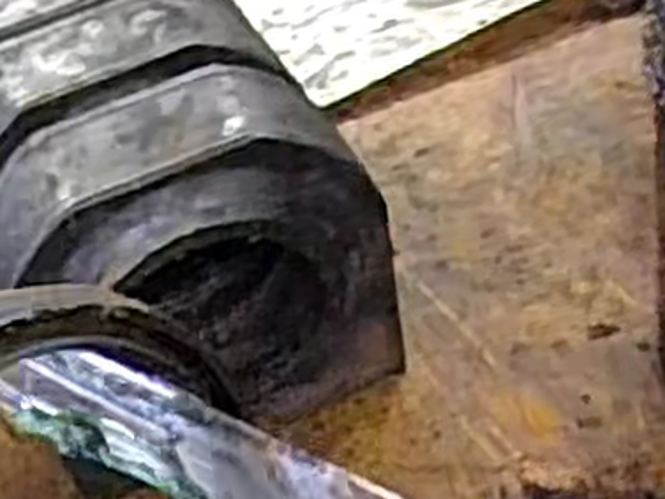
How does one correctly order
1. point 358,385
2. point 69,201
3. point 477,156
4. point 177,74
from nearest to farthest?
1. point 69,201
2. point 177,74
3. point 358,385
4. point 477,156

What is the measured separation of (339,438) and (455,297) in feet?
0.64

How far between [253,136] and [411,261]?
34.8cm

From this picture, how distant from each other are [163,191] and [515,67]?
62.0 cm

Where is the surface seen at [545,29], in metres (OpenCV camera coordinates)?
(0.230, -0.237, 1.372)

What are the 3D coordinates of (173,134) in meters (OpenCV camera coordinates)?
(-0.108, -0.078, 0.875)

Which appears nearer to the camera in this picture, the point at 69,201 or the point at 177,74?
the point at 69,201

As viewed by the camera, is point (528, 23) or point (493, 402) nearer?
point (493, 402)

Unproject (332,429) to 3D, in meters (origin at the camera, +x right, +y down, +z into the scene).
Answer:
(0.000, 0.145, 1.034)

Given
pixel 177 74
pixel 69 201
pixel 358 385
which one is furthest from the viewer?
pixel 358 385

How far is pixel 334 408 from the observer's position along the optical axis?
3.404 ft

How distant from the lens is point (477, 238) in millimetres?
1187

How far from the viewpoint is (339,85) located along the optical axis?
1345 mm

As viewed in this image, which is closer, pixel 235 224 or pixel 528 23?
pixel 235 224

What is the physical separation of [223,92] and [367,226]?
0.14 m

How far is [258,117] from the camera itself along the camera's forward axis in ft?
2.88

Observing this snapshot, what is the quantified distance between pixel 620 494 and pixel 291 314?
298 mm

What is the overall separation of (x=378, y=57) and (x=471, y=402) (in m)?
0.45

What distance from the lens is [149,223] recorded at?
831mm

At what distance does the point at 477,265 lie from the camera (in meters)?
1.17

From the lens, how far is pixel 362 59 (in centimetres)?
136.5

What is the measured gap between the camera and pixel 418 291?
114.7 centimetres

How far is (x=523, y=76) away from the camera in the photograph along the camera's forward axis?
4.401 feet
